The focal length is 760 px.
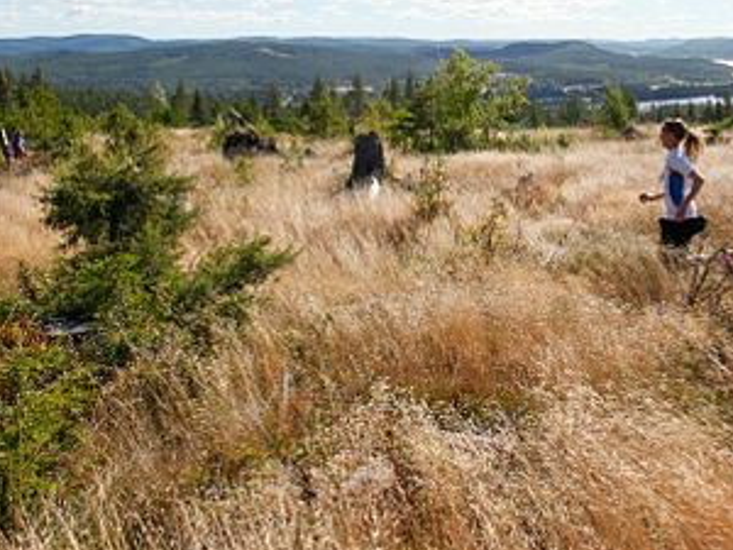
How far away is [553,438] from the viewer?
3.91m

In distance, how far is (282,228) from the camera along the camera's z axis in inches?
445

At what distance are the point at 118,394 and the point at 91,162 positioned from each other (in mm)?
3674

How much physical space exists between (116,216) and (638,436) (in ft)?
20.0

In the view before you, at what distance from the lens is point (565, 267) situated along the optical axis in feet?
26.4

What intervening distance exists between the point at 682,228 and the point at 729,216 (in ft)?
9.57

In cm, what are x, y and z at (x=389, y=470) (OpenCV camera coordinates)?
(16, 94, 400)

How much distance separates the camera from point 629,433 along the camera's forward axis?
3.88 m

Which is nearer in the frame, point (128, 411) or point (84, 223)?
point (128, 411)

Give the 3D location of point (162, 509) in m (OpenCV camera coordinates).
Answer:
(-0.93, 1.09, 4.14)

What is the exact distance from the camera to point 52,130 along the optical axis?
82.6 ft

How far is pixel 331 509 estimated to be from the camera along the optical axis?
3.72 metres

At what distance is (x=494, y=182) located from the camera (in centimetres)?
1749

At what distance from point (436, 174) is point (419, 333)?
21.6 ft

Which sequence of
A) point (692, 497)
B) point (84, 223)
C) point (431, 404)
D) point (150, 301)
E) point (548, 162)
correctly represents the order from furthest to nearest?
point (548, 162) → point (84, 223) → point (150, 301) → point (431, 404) → point (692, 497)

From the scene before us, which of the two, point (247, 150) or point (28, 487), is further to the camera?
point (247, 150)

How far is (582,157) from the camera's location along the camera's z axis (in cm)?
2332

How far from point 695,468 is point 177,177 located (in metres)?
6.76

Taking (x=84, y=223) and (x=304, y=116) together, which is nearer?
(x=84, y=223)

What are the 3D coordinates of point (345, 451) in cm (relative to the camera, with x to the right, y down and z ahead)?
(-6, 89, 425)

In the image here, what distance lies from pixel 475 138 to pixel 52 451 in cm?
2685

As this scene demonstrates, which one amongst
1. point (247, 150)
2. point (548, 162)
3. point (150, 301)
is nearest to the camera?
point (150, 301)

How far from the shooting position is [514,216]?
38.0 feet
